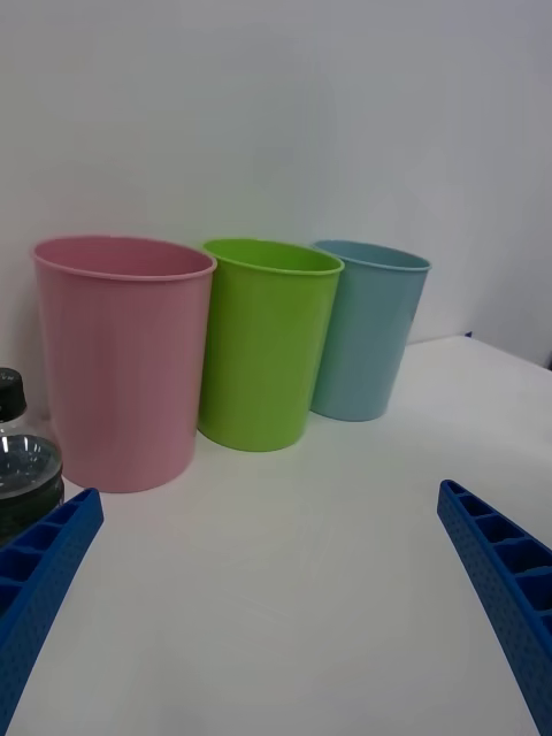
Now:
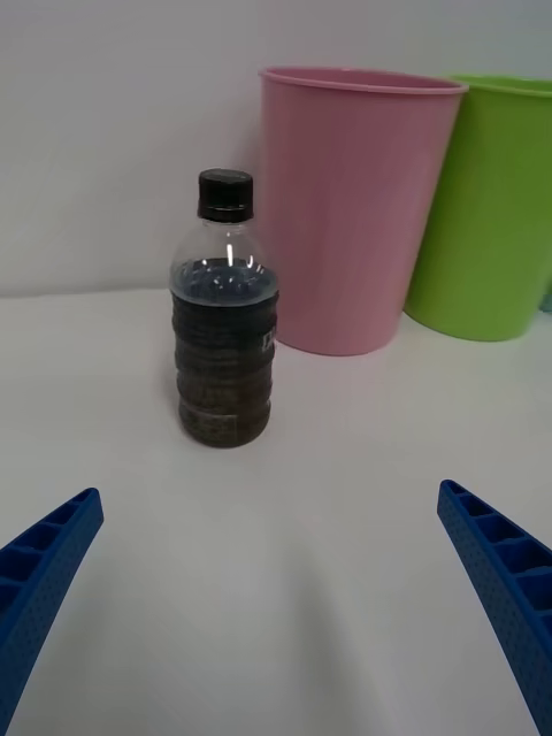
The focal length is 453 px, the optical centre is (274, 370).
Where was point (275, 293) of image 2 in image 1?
[58, 470]
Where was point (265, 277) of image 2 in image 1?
[42, 457]
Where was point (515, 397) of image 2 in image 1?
[295, 502]
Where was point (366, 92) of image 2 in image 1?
[128, 282]
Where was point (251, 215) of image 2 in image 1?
[24, 408]
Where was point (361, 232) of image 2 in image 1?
[143, 386]
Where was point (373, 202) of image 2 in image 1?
[149, 361]
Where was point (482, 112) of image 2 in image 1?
[232, 279]
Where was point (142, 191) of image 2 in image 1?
out of view
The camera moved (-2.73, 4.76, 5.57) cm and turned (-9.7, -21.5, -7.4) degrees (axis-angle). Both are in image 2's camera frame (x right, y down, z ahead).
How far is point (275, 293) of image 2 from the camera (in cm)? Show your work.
Same point in image 1: (58, 470)
Lens distortion: small
With the camera's turn undone = (58, 470) rotated by (9.7, 21.5, 7.4) degrees = (239, 370)
Parallax in y = 370 - 293 = 77 px
Pixels from centre = 370 - 370 = 0 px
Depth = (focal length * move down - pixels from centre * move ahead) / parallax = (453 * 4.76 - 0 * 5.57) / 77 = (2156.28 - 0) / 77 = 2156.28 / 77 = 28.0 cm
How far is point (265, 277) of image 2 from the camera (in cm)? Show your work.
Same point in image 1: (42, 457)
Lens distortion: small
With the camera's turn undone = (42, 457) rotated by (9.7, 21.5, 7.4) degrees = (228, 357)
Parallax in y = 357 - 277 = 80 px
Pixels from centre = 357 - 370 = -13 px
Depth = (focal length * move down - pixels from centre * move ahead) / parallax = (453 * 4.76 - (-13) * 5.57) / 80 = (2156.28 - (-72.41)) / 80 = 2228.69 / 80 = 27.9 cm
